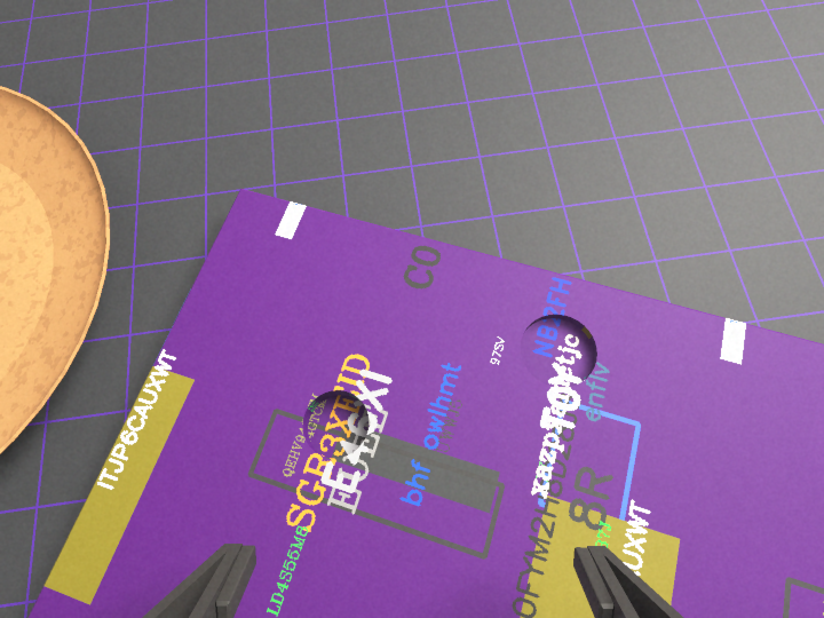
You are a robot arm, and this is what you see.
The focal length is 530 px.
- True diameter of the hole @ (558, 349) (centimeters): 1.9
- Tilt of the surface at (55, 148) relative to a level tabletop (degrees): 22
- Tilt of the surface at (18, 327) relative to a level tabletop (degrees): 0
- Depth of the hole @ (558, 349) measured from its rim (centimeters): 0.3
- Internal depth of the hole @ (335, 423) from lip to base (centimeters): 0.6
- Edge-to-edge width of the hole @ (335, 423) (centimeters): 1.6
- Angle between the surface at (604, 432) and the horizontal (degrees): 0
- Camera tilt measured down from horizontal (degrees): 70
